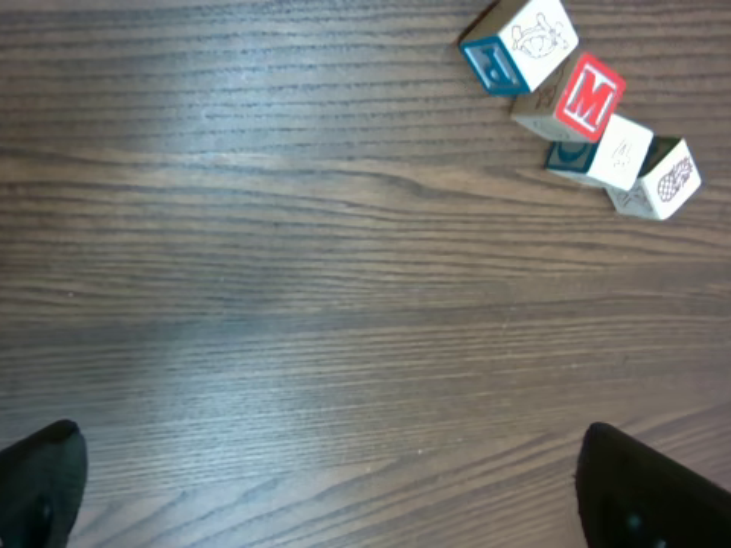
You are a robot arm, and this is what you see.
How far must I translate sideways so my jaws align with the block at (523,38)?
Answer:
Right: 8.2 cm
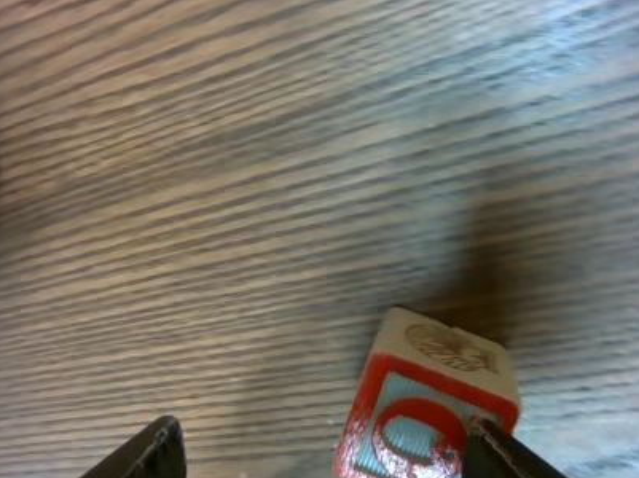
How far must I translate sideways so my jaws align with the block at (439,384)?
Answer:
Right: 2.2 cm
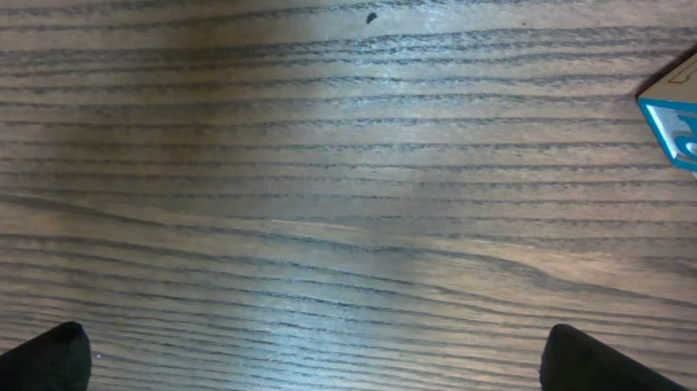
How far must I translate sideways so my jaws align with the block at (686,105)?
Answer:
Right: 10.6 cm
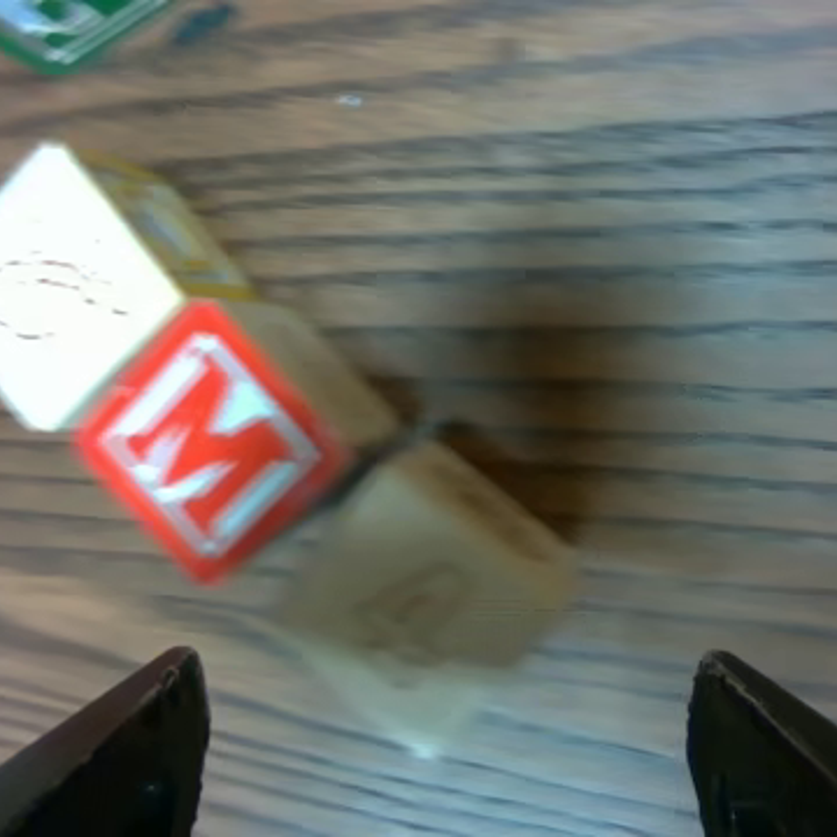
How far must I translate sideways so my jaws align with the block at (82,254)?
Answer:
Left: 5.0 cm
